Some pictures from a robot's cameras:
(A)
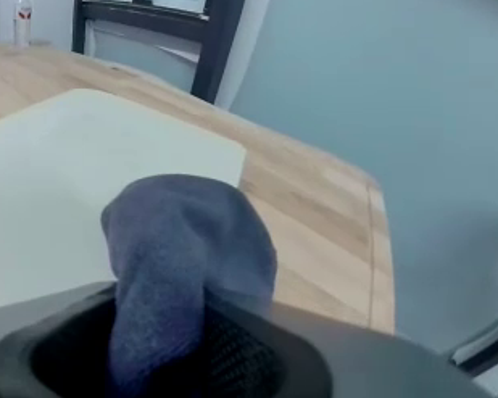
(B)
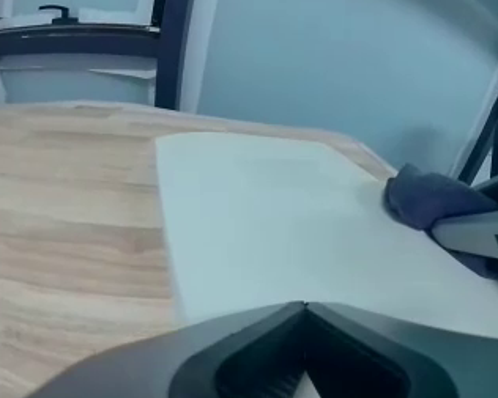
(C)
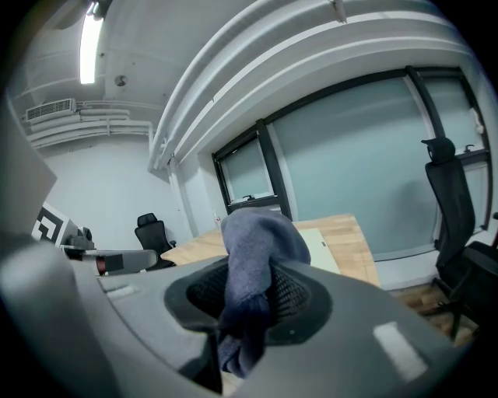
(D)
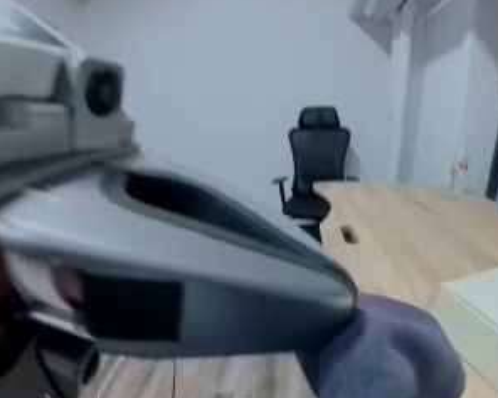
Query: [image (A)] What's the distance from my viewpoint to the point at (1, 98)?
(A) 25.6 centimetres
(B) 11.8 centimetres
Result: (A)
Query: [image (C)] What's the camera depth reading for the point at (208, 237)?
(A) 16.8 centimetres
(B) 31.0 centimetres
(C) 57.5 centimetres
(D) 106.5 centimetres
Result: (D)
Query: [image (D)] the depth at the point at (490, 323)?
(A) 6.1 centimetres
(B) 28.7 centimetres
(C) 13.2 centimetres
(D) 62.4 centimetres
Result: (C)
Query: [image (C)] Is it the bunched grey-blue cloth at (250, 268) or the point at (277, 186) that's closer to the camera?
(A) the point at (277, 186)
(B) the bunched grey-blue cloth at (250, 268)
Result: (B)
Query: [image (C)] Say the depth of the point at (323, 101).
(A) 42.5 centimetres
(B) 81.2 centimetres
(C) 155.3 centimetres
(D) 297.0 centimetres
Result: (B)
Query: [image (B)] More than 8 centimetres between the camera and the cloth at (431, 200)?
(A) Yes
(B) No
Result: (A)
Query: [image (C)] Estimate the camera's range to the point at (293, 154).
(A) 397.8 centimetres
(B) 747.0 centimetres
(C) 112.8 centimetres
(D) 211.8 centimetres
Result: (C)
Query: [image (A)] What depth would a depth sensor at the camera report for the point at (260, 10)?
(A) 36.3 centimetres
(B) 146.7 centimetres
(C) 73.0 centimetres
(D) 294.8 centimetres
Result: (C)
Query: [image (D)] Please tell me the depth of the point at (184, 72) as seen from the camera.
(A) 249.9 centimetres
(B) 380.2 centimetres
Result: (A)
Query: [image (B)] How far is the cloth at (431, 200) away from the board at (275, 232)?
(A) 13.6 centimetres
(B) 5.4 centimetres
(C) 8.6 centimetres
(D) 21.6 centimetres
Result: (A)
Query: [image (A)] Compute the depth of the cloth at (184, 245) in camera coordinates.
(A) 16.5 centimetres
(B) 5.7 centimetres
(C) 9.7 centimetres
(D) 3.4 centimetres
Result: (C)
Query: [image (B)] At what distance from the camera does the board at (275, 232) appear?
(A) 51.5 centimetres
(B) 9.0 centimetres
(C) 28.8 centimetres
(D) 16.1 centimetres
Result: (D)
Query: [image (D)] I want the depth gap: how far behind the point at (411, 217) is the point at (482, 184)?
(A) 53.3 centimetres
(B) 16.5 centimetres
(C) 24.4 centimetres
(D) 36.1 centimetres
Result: (A)
